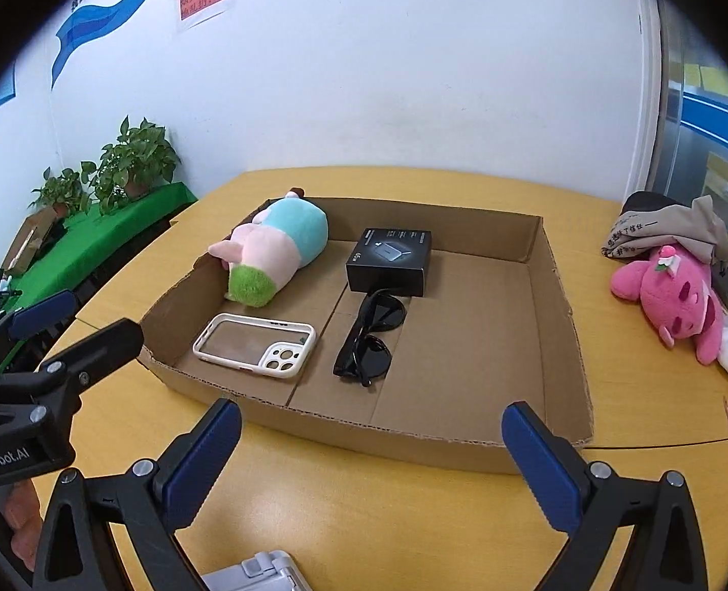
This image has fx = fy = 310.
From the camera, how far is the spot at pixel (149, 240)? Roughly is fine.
The camera is 42 inches from the spot at pixel (149, 240).
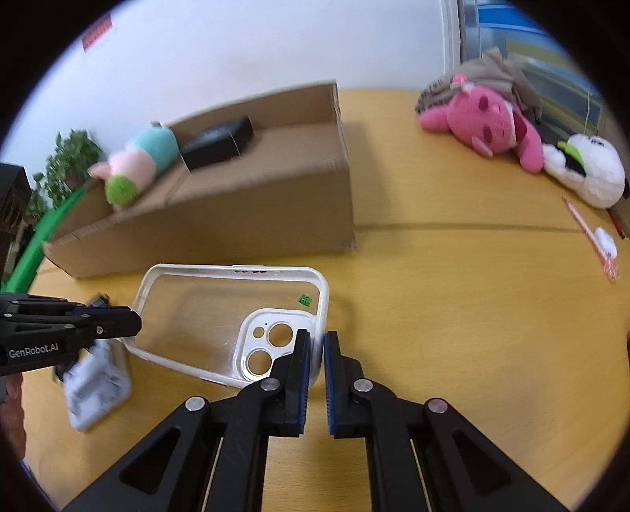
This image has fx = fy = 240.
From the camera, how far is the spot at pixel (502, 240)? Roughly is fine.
The camera is 7 inches from the spot at pixel (502, 240).
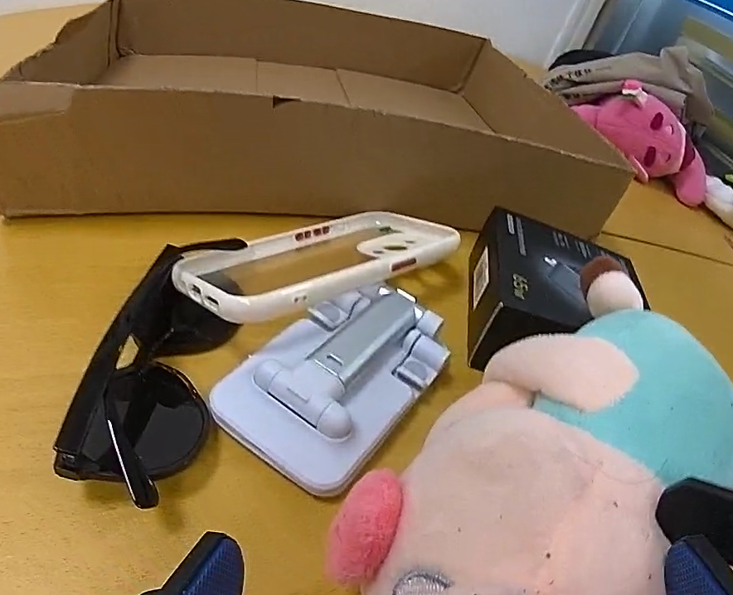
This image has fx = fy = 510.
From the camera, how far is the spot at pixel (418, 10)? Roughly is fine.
The camera is 40 inches from the spot at pixel (418, 10).
